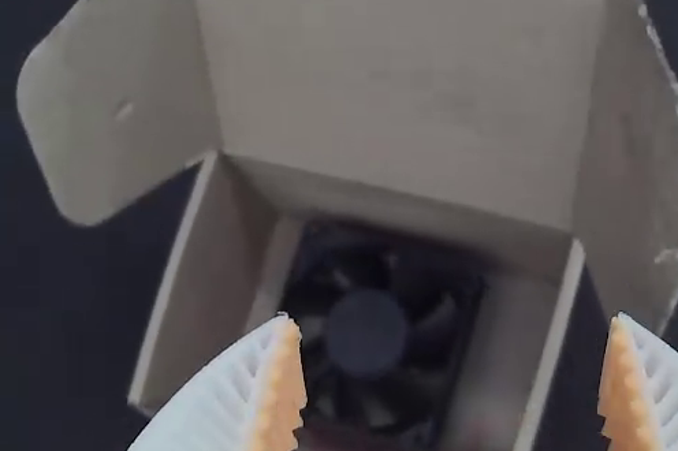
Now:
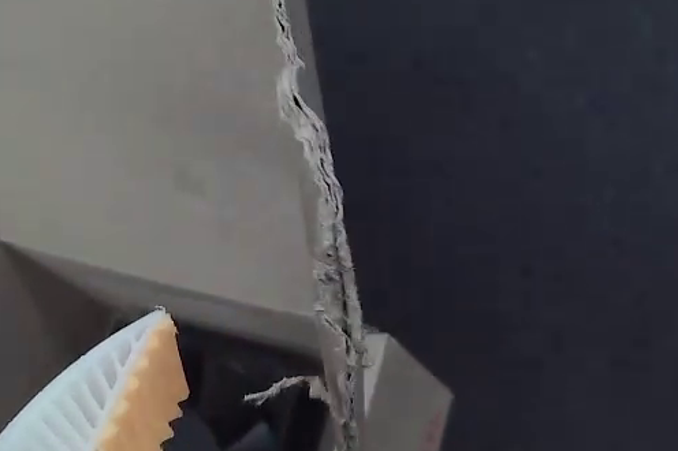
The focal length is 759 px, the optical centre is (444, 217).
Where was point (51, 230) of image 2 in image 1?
[293, 145]
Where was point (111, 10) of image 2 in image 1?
[441, 2]
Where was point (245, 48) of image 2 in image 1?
[548, 49]
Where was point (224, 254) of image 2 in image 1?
[472, 175]
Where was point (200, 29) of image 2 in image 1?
[517, 31]
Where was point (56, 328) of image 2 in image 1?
[243, 225]
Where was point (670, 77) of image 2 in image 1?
out of view
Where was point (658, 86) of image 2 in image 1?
out of view
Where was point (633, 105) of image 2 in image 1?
out of view
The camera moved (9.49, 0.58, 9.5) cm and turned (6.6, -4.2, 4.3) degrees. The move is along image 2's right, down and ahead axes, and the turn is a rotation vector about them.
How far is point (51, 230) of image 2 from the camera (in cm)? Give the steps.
Match in image 1: (293, 145)
Lens distortion: too large to triangulate
Depth ≈ 23.0 cm
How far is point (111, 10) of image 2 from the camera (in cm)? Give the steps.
Match in image 1: (441, 2)
Lens distortion: too large to triangulate
Depth ≈ 16.2 cm
